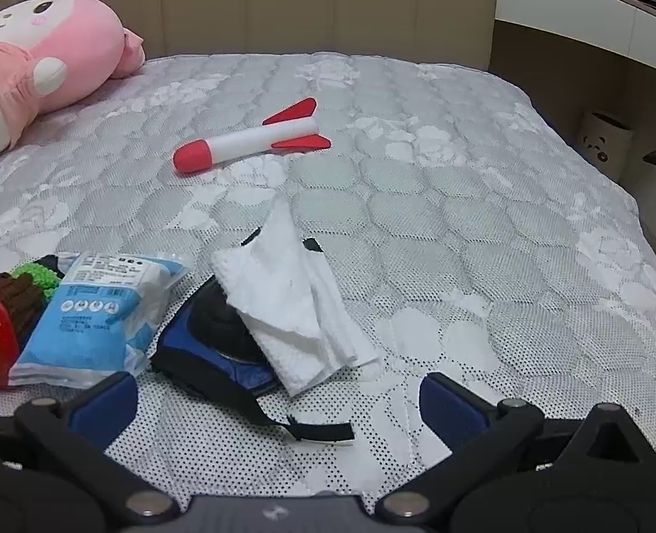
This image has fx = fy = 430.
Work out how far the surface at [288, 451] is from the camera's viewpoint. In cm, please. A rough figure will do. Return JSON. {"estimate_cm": 23}
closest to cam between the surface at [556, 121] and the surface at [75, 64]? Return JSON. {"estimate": "surface at [75, 64]"}
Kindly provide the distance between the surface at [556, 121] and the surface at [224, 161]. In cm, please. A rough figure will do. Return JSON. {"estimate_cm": 157}
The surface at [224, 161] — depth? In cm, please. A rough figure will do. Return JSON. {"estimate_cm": 45}
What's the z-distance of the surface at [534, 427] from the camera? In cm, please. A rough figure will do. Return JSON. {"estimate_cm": 8}
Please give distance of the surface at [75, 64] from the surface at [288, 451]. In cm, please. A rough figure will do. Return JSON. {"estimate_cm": 62}
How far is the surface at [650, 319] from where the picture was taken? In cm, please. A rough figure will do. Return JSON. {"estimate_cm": 32}
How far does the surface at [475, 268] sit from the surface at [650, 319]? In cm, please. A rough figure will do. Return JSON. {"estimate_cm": 18}
